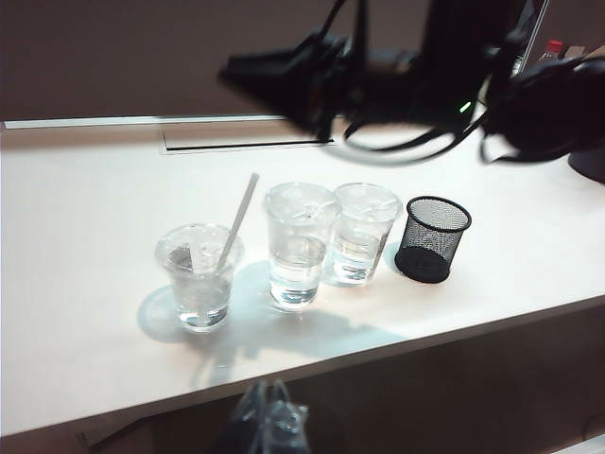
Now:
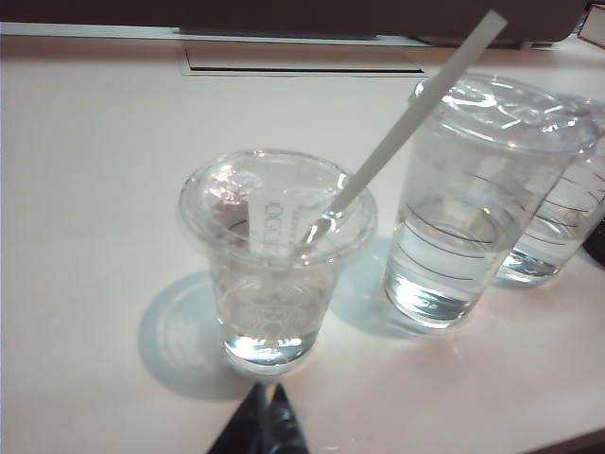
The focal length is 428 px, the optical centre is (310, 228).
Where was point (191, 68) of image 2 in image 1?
[167, 148]
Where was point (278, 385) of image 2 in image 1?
[206, 336]
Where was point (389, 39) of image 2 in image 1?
hidden
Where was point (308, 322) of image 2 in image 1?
[217, 302]
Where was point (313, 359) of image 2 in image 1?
[224, 324]
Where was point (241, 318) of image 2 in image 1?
[184, 302]
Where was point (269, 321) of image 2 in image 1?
[197, 303]
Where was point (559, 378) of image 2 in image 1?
[350, 330]
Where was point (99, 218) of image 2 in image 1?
[112, 257]
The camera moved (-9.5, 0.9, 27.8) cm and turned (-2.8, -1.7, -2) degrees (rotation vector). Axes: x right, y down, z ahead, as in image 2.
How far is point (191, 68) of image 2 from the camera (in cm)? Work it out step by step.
Same point in image 1: (167, 148)
Lens distortion: small
Without the rotation = (167, 148) rotated by (2.8, 1.7, 2) degrees = (183, 122)
Parallax in y = 122 - 68 = 54 px
Pixels from centre = 122 - 228 = -106 px
Depth = (focal length · move down - pixels from centre · move ahead) / parallax = (428 · 0.9 - (-106) · 27.8) / 54 = (385.2 - (-2946.8)) / 54 = 3332 / 54 = 61.7 cm
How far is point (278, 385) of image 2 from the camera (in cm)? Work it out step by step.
Same point in image 1: (206, 336)
Lens distortion: small
Without the rotation = (206, 336) rotated by (2.8, 1.7, 2) degrees = (217, 310)
Parallax in y = 310 - 385 = -75 px
Pixels from centre = 310 - 228 = 82 px
Depth = (focal length · move down - pixels from centre · move ahead) / parallax = (428 · 0.9 - 82 · 27.8) / (-75) = (385.2 - 2279.6) / (-75) = -1894.4 / (-75) = 25.3 cm
